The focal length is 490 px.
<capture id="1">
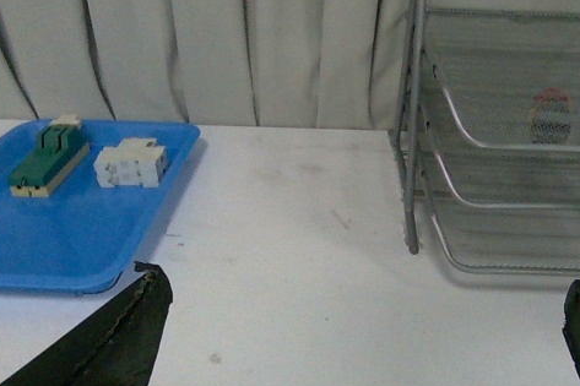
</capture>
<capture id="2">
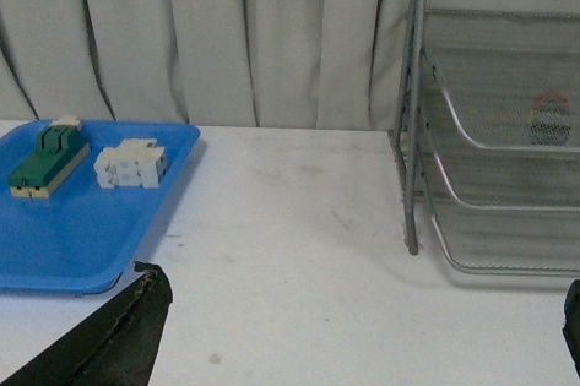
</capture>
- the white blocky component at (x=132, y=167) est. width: 3.3 inches.
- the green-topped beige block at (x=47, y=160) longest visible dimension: 4.8 inches.
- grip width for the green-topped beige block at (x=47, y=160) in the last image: 2.2 inches.
